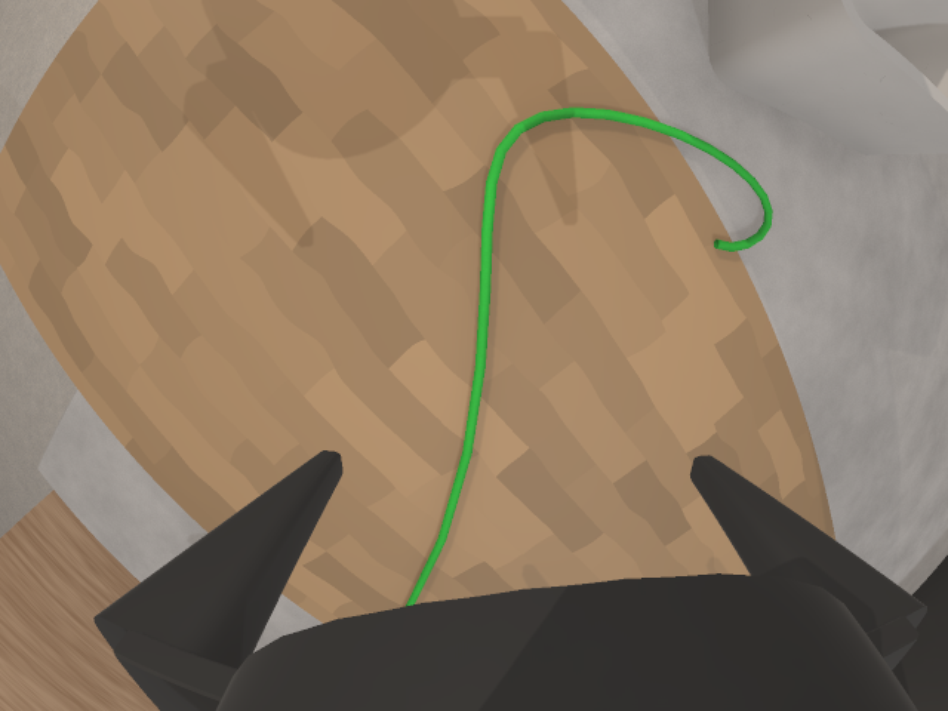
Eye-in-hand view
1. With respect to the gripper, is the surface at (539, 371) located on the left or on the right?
right
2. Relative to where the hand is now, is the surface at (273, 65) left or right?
left
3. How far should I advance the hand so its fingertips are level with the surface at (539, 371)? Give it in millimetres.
approximately 82 millimetres
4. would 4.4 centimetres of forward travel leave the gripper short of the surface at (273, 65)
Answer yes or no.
yes
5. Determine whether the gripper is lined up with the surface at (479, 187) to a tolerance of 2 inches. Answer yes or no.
no
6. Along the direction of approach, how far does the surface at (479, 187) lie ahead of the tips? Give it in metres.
approximately 0.079 metres
